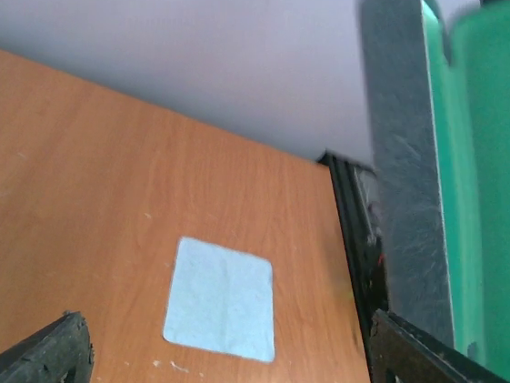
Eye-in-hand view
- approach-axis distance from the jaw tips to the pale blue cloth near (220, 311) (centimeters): 26
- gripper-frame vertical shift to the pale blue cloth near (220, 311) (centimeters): down 22
